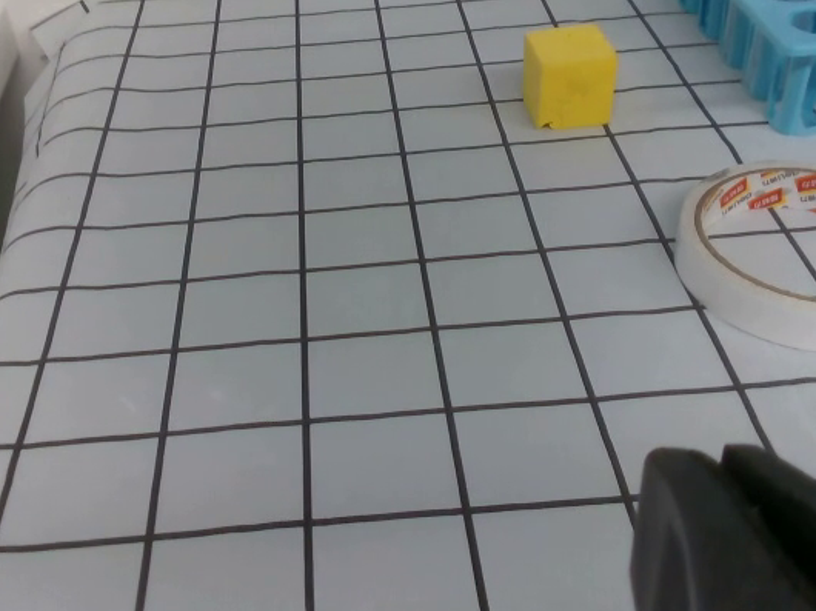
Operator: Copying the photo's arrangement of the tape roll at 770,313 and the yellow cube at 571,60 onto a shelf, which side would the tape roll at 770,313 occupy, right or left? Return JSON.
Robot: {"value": "right"}
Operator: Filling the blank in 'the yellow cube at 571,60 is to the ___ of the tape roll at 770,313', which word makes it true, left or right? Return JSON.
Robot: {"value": "left"}
